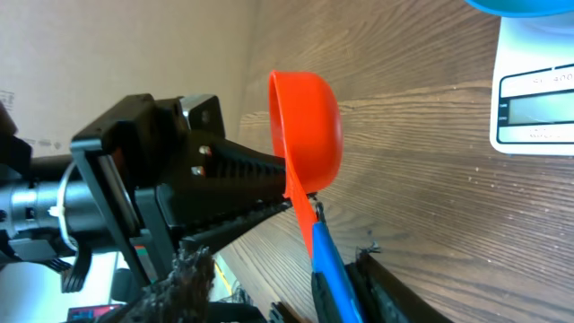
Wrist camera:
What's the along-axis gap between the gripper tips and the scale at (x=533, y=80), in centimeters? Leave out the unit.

15.6

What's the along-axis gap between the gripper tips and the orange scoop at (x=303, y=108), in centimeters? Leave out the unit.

5.7

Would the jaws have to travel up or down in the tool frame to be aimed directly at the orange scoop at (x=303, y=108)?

up

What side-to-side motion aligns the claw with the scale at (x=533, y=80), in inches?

right: 7.5

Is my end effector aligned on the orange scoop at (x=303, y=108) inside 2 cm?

nope

